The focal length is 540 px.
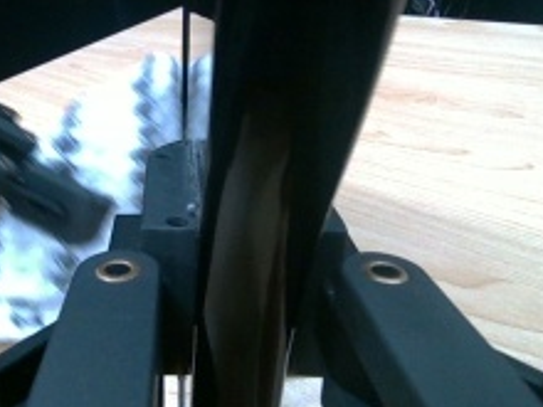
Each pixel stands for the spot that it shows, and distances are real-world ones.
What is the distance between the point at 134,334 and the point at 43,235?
0.174m

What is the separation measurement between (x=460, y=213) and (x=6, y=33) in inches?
42.18

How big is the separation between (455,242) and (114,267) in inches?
8.40

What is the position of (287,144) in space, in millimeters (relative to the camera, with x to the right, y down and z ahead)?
(2, -7, 60)

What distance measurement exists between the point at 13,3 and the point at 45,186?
1046 millimetres

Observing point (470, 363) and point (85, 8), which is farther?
point (85, 8)

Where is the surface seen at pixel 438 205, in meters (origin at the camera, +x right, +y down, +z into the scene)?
(0.081, 0.001, 0.285)

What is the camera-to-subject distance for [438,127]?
0.353 metres

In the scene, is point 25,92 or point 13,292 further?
point 25,92

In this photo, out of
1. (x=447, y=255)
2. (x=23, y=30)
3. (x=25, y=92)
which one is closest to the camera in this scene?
(x=447, y=255)

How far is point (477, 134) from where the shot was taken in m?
0.342

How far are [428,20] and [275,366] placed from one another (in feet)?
1.671

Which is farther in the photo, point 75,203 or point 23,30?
point 23,30

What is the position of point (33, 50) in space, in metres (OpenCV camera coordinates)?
(-0.529, -0.342, 1.110)

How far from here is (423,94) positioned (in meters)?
0.392

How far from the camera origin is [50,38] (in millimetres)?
1136

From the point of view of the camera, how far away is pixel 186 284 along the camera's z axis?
81 millimetres

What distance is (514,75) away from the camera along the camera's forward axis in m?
0.408

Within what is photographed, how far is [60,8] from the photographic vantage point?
113.6 centimetres

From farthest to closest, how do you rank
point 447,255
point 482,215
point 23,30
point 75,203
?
1. point 23,30
2. point 482,215
3. point 447,255
4. point 75,203

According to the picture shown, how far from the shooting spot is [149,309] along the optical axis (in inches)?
2.59

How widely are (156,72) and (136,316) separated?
18.6 centimetres

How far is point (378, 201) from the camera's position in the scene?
292mm
